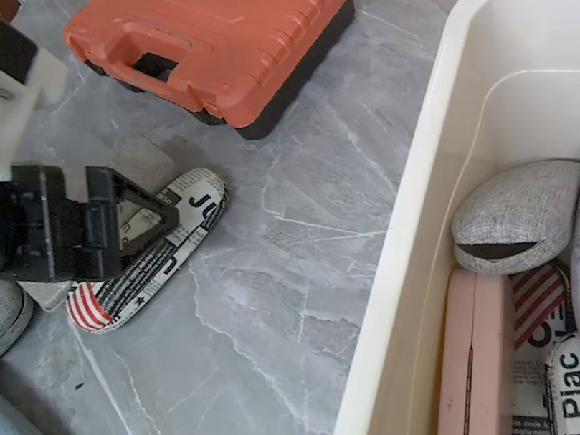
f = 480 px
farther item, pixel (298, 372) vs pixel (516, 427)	pixel (298, 372)
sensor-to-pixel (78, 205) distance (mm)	365
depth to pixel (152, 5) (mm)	592
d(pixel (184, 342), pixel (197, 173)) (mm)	141
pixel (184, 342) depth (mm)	440
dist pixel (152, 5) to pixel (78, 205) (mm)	301
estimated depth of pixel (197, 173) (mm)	485
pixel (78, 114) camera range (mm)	654
